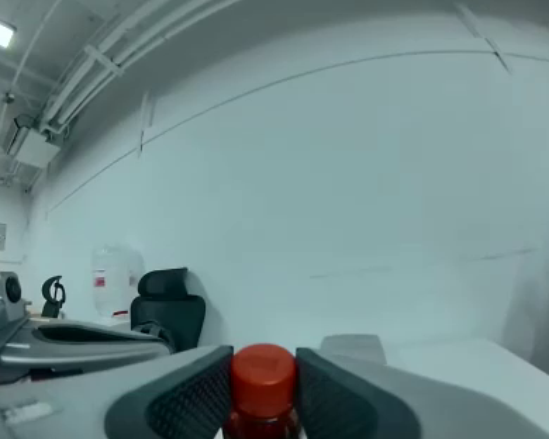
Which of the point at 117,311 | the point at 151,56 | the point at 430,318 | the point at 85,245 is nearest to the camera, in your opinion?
the point at 430,318

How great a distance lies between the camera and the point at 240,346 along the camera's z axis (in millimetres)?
915

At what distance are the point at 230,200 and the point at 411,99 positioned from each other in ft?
3.489

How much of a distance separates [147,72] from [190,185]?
1.757 meters

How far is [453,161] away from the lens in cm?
77.6

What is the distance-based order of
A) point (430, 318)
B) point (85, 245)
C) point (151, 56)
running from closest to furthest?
point (430, 318)
point (85, 245)
point (151, 56)

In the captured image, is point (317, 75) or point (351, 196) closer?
point (351, 196)

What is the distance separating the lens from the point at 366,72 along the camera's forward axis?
3.298 feet

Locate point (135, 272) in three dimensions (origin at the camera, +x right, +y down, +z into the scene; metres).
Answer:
(-0.913, 0.335, 1.216)

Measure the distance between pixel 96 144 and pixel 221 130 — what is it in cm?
184.0

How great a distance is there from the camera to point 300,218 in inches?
37.67

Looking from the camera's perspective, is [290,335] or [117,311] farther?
[117,311]

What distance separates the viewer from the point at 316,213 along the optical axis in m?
0.938

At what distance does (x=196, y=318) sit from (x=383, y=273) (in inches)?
34.25

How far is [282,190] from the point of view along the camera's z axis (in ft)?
3.342

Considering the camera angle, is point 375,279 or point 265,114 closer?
point 375,279

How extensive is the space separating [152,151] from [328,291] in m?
1.543

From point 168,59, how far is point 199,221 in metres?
1.858

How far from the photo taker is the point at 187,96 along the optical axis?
4.794 feet

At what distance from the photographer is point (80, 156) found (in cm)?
205.7

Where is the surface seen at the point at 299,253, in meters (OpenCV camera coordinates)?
(0.109, 0.152, 0.924)

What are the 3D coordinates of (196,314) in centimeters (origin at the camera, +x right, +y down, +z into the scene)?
(-38.0, 45.9, 93.2)

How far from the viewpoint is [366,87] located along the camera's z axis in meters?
0.986
